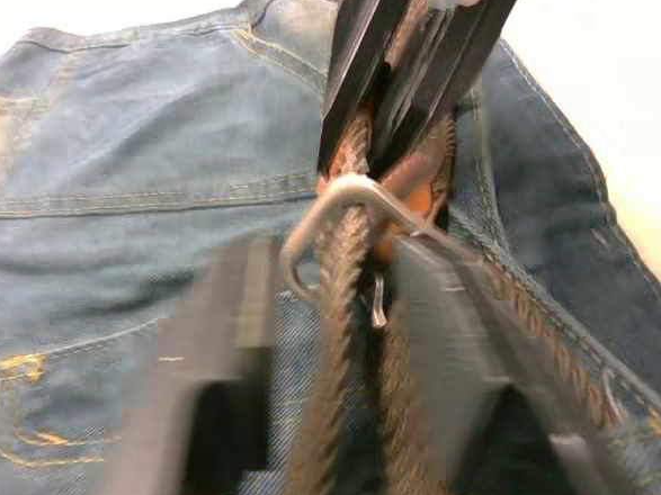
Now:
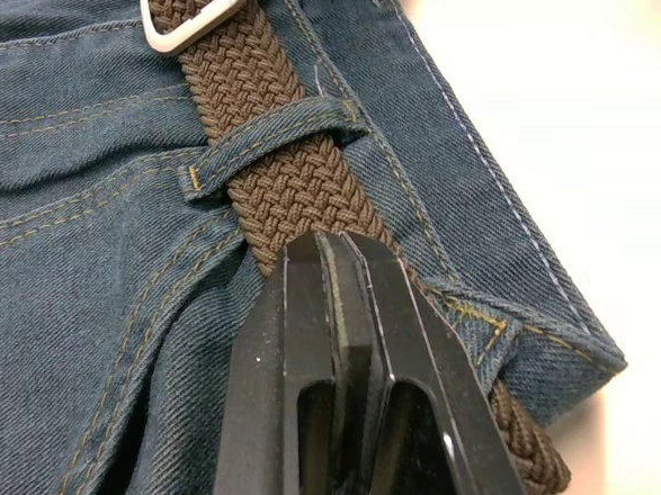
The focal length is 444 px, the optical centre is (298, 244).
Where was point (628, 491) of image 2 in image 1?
out of view
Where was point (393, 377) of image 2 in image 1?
moved
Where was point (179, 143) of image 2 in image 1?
hidden
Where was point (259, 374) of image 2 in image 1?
moved
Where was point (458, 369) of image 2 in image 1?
on the gripper
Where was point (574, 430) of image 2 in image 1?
out of view
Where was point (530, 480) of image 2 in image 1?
on the gripper
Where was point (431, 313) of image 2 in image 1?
on the gripper
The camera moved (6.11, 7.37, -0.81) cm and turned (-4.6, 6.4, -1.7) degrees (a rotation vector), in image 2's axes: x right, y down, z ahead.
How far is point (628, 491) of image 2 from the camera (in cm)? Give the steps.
Match in image 1: out of view, so can't triangulate
Estimated depth ≈ 9.1 cm
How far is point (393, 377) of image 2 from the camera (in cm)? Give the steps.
Match in image 1: it moved, so can't triangulate
Estimated depth ≈ 5.6 cm
